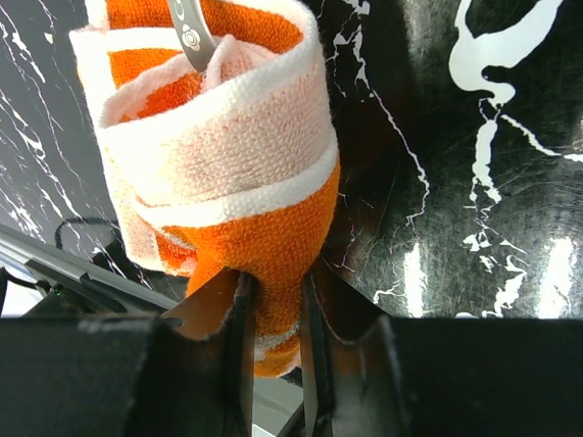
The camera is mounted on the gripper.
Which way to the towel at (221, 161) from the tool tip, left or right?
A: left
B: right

A: left

